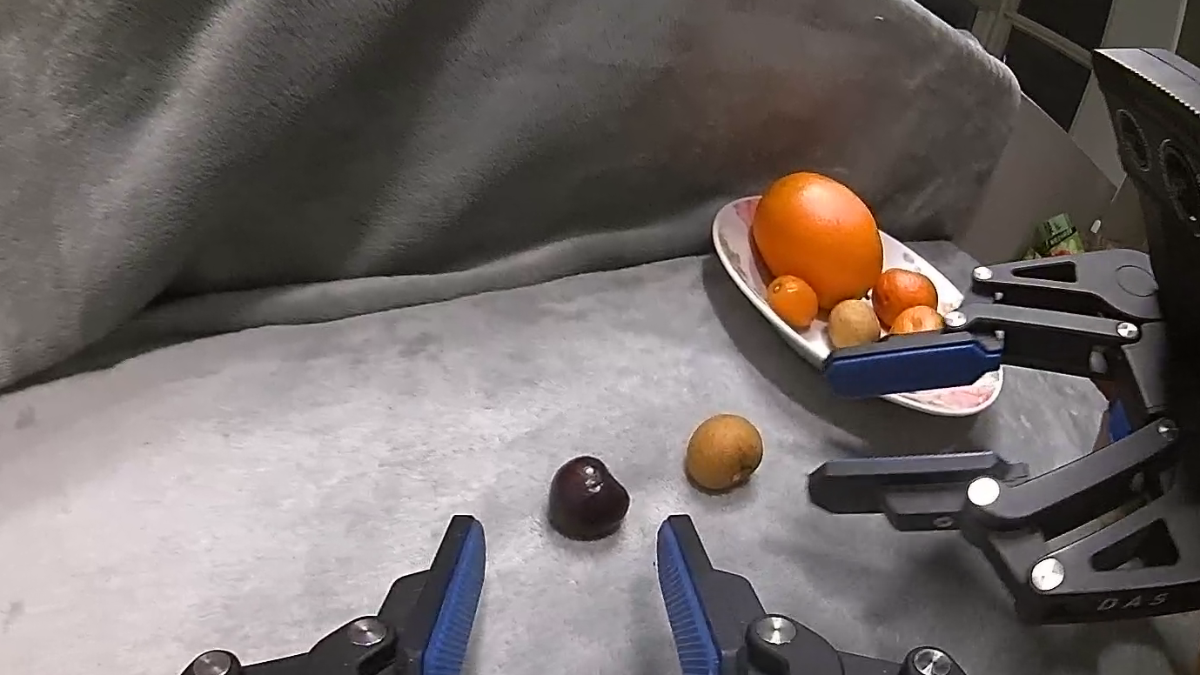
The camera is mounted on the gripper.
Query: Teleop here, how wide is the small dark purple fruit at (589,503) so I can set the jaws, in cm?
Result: roughly 2.3 cm
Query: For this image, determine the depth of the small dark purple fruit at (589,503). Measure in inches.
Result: I'd estimate 6.0 in.
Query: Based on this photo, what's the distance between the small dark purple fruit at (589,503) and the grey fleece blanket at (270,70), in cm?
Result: It's about 17.2 cm.
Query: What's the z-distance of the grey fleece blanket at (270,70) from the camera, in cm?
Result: The depth is 13.0 cm.
